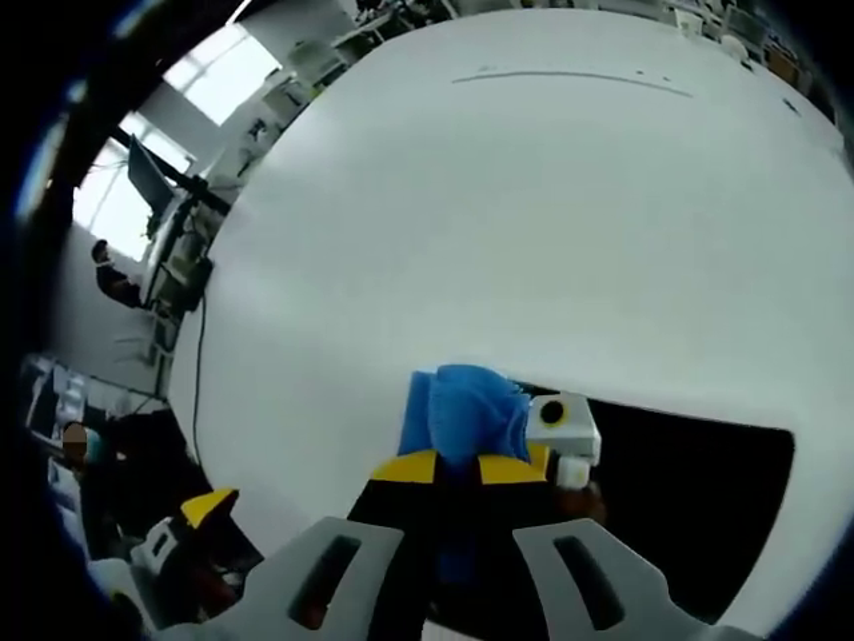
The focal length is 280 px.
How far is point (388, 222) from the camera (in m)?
0.208
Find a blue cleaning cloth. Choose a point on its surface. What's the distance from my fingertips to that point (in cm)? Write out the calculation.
Where the fingertips would meet: pixel (468, 440), depth ≈ 12.8 cm
Blue cleaning cloth: pixel (467, 413), depth ≈ 10.6 cm
Forward = object depth - fingertip depth = 10.6 - 12.8 = -2.2 cm
Right of the fingertips ≈ -0.3 cm
Down from the fingertips ≈ -2.1 cm
Distance = √(forward² + right² + down²) = √((-2.2)² + (-0.3)² + (-2.1)²) = 3.1 cm
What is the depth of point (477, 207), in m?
0.181
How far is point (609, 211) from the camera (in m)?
0.146
